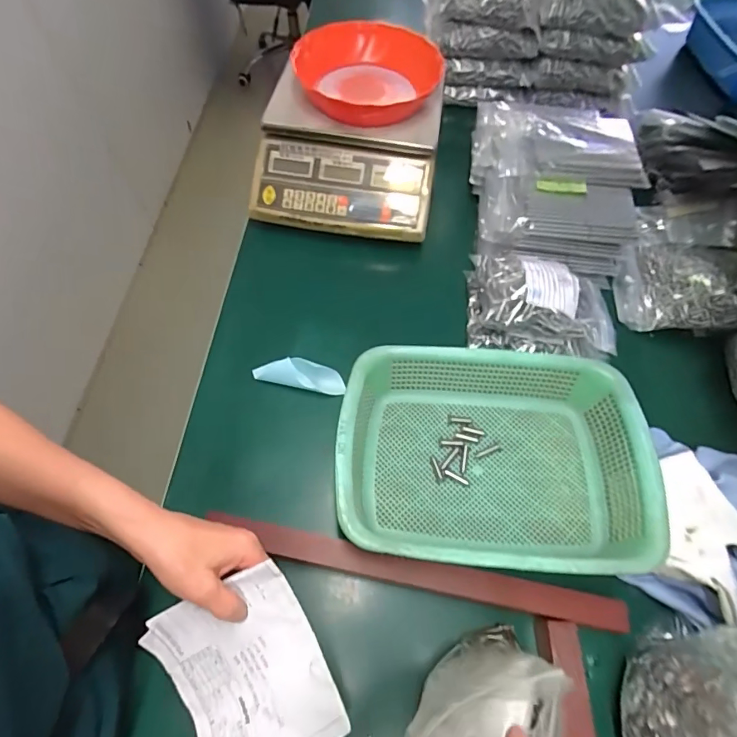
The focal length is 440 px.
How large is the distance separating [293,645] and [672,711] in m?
0.29

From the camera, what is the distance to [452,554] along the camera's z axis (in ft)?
1.24

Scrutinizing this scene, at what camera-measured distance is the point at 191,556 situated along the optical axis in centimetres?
31.5

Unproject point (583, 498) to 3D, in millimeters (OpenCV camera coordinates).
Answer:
(230, 139, 471)

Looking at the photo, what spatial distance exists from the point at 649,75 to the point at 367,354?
103.2cm

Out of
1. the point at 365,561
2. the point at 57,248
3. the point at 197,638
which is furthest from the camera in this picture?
the point at 57,248

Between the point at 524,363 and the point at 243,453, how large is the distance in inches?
13.41

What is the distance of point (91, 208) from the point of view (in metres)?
1.64

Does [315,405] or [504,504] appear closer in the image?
[504,504]

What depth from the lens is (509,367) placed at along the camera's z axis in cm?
49.7

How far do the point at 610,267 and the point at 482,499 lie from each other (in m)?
0.37

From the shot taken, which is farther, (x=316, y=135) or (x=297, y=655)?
(x=316, y=135)

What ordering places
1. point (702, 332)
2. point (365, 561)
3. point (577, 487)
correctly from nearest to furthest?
1. point (365, 561)
2. point (577, 487)
3. point (702, 332)

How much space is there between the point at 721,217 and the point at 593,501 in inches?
17.86

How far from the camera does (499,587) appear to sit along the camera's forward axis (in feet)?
1.35

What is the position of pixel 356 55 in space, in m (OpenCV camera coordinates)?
(-0.019, -0.486, 0.687)

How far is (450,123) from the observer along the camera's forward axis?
892mm

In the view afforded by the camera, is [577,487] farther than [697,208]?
No

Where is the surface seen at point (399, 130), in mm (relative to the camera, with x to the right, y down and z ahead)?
(45, -345, 640)

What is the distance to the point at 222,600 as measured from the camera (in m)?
0.32

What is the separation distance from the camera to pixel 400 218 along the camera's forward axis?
2.064ft

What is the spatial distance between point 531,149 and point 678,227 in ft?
0.81

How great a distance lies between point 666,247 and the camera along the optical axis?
63.1 centimetres
